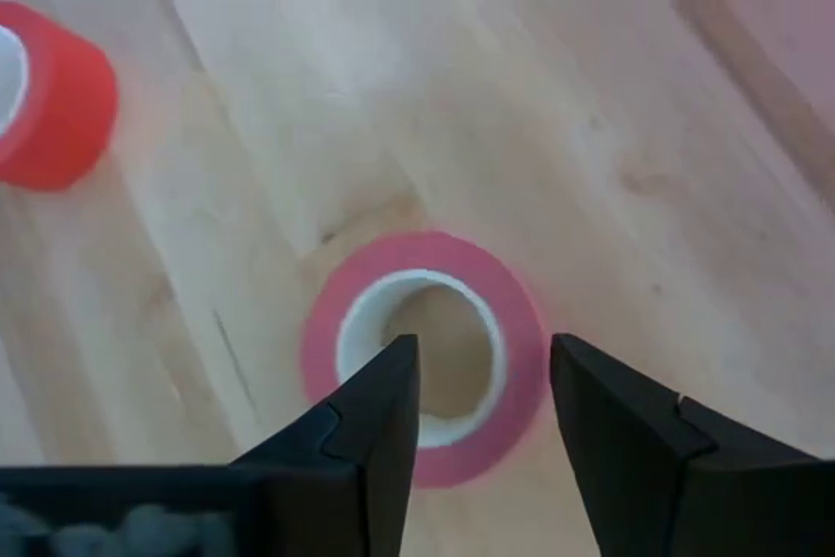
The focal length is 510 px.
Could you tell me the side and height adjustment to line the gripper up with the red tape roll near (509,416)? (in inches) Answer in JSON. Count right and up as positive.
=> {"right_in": 0.1, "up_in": -0.5}
